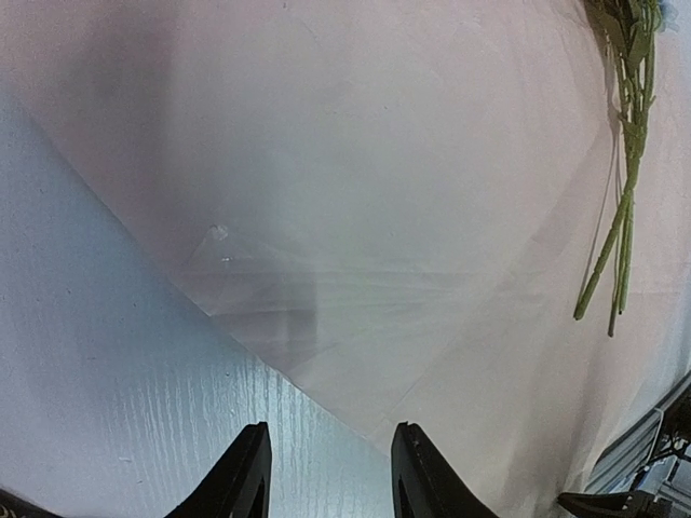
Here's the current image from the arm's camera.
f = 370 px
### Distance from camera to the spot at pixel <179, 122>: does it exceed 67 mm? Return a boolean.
True

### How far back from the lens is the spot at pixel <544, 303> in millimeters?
191

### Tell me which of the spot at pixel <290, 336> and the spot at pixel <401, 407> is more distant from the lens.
spot at pixel <401, 407>

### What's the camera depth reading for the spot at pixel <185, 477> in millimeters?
127

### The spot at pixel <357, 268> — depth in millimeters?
143

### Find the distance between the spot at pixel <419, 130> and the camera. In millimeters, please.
146

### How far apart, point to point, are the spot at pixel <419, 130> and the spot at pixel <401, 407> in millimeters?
125

